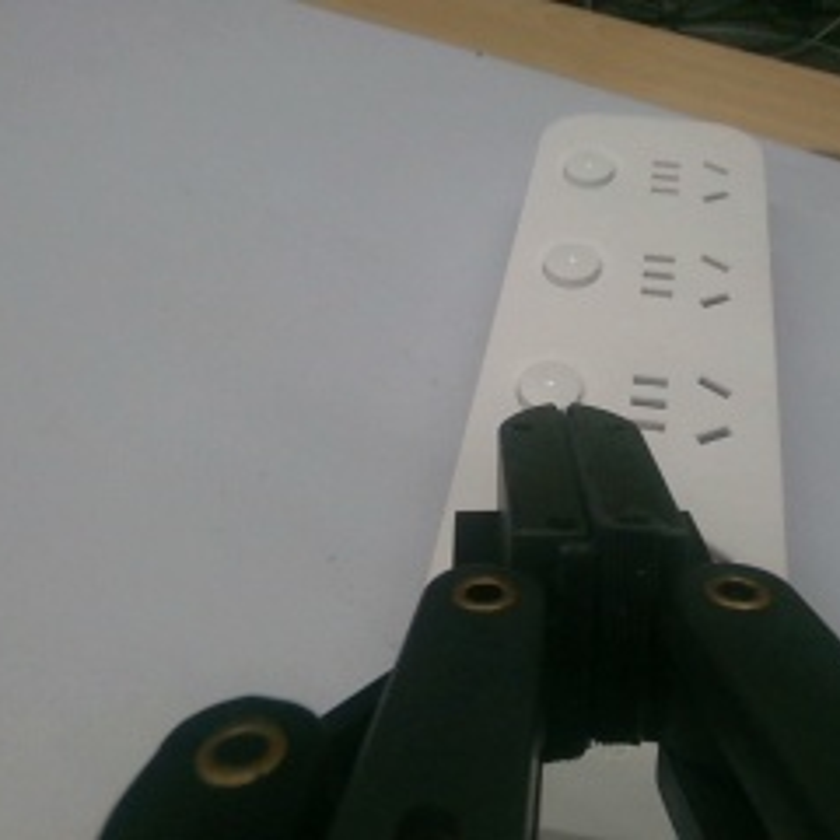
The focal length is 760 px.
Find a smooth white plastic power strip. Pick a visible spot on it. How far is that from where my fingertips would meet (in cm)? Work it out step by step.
Where the fingertips would meet: at (538, 464), depth ≈ 11.2 cm
Smooth white plastic power strip: at (631, 334), depth ≈ 18.7 cm
Ahead = object depth - fingertip depth = 18.7 - 11.2 = 7.5 cm
Right of the fingertips ≈ 2.9 cm
Down from the fingertips ≈ -2.7 cm
Straight-line distance = √(ahead² + right² + down²) = √(7.5² + 2.9² + (-2.7)²) = 8.5 cm
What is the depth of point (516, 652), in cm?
6.3
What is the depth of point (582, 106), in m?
0.309
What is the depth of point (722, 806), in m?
0.064
